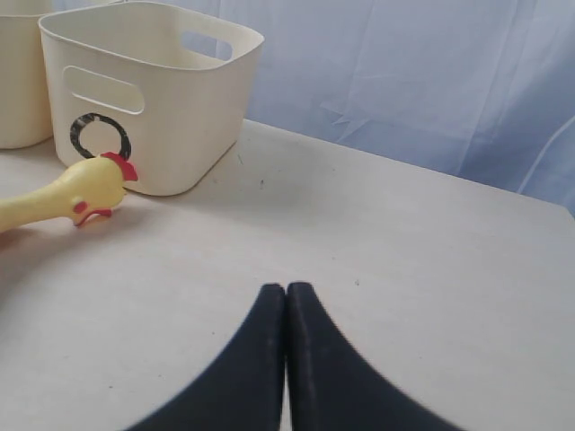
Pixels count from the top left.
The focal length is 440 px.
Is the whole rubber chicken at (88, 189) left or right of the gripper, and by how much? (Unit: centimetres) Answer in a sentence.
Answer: The arm's lateral step to align the jaws with the whole rubber chicken at (88, 189) is 16.5 centimetres to the left.
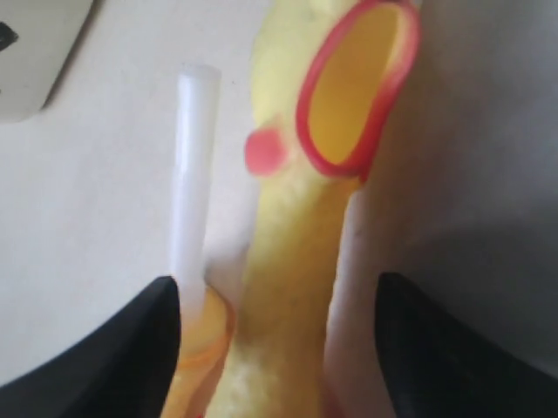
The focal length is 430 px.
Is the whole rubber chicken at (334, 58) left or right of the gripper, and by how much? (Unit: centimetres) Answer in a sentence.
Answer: The arm's lateral step to align the jaws with the whole rubber chicken at (334, 58) is 1.1 centimetres to the right.
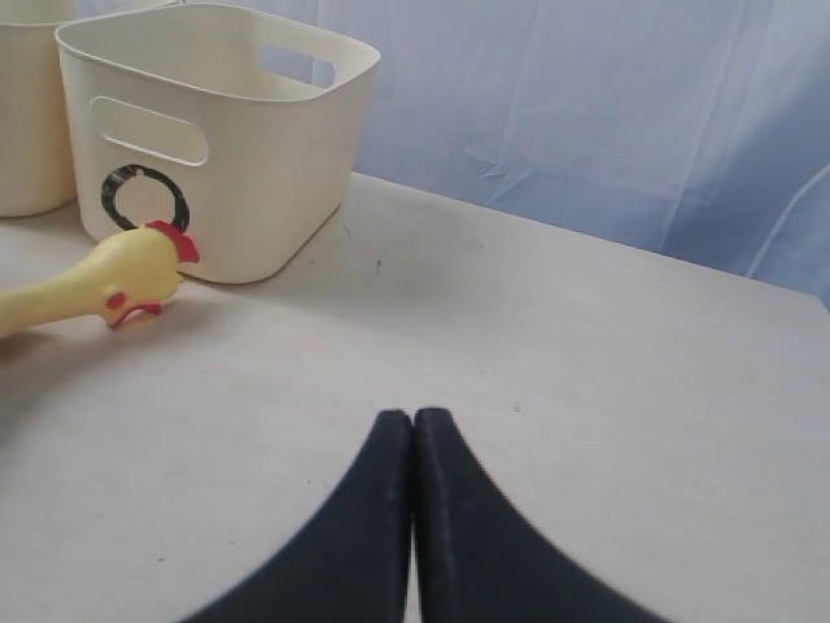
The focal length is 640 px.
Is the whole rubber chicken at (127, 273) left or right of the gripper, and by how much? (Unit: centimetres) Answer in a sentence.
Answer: The arm's lateral step to align the jaws with the whole rubber chicken at (127, 273) is 16.5 centimetres to the left.
